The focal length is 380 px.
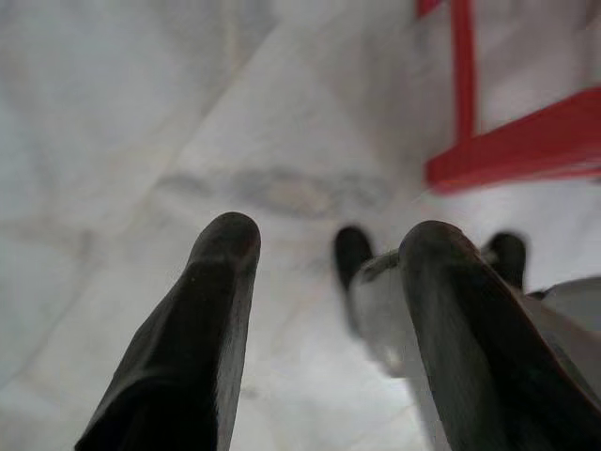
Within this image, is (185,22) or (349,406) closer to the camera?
(185,22)

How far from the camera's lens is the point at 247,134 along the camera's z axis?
63.2 cm

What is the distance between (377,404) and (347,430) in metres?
0.072

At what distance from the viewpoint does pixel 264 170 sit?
0.638 m

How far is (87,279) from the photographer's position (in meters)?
0.648

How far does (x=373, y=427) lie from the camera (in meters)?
0.683

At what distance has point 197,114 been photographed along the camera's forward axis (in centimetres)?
62.6

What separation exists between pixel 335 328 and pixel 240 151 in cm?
34.2

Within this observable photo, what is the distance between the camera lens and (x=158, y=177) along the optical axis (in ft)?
2.082

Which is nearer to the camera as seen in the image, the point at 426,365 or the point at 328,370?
the point at 426,365

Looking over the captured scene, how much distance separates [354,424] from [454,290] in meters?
0.701

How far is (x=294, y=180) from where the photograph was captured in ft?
2.104

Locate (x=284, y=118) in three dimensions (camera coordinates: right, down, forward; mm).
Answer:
(-36, -176, 631)

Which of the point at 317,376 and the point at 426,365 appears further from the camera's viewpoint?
the point at 317,376

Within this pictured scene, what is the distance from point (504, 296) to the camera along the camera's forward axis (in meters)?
0.068

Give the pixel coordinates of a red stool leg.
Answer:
(526,141)

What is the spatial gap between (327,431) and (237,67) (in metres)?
0.648

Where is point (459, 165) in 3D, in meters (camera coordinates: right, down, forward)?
(0.223, -0.086, 0.553)
